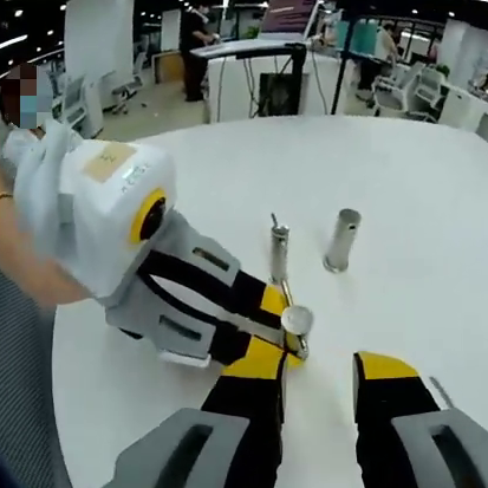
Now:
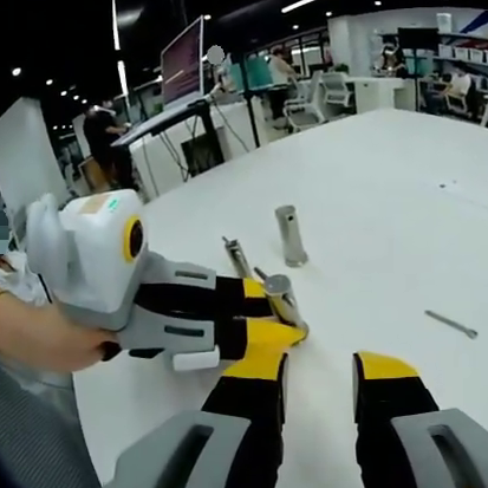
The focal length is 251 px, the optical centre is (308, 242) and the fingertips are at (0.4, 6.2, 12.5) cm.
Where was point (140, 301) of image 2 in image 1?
[143, 274]
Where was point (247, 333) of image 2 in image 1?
[248, 347]
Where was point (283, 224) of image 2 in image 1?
[341, 227]
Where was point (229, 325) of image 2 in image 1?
[231, 335]
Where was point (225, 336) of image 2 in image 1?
[223, 344]
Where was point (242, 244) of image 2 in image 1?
[290, 233]
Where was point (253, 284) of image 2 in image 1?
[275, 295]
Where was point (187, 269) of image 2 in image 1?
[209, 250]
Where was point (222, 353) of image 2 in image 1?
[216, 360]
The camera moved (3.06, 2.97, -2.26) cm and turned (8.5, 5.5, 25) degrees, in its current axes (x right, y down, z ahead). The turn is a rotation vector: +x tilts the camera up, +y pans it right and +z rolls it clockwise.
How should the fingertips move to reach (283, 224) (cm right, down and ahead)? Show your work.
In image 1: (341, 227)
Lens distortion: small
With the camera's turn undone = (341, 227) rotated by (-8.5, -5.5, -25) degrees = (316, 256)
Shift in x = 316 - 283 = 33 px
Pixels from centre = 316 - 308 = 8 px
Depth = (focal length · move right - pixels from centre · move ahead) / shift = (251 · 3.06 - 8 · (-2.26)) / 33 = (768.06 - (-18.08)) / 33 = 786.14 / 33 = 23.8 cm
Right of the camera = (x - centre x) · depth / focal length = (283 - 308) · 23.8 / 251 = -2.4 cm
Down from the camera = (y - centre y) · depth / focal length = (224 - 242) · 23.8 / 251 = -1.7 cm
From the fingertips = (right, down, depth) - fingertips = (-2.4, -1.7, 23.8) - (0.4, 6.2, 12.5) = (-2.8, -7.9, 11.3) cm
Is that point where the fingertips would close? no
